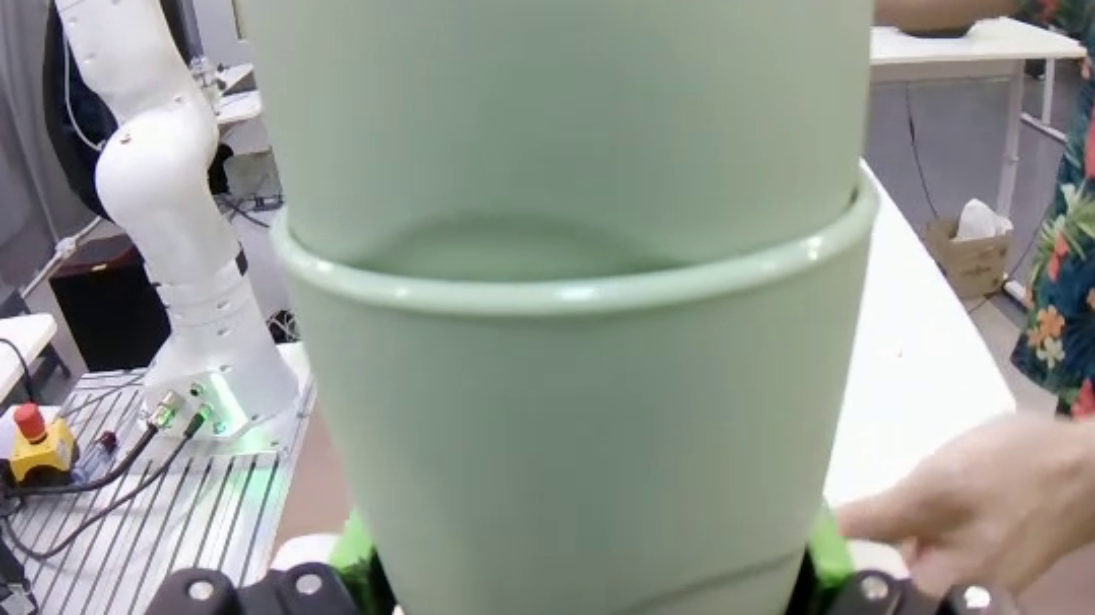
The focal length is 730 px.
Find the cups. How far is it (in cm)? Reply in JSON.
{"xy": [555, 250], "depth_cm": 6.5}
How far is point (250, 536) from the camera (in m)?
0.69
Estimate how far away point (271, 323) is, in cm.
247.1
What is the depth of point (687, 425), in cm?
7.1
